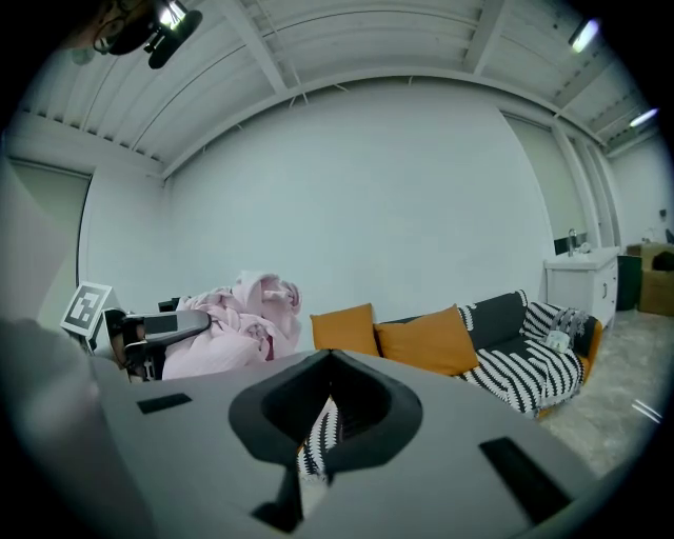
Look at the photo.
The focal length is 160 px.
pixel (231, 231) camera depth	119.3cm
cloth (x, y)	(225, 316)
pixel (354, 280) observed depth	101.2cm
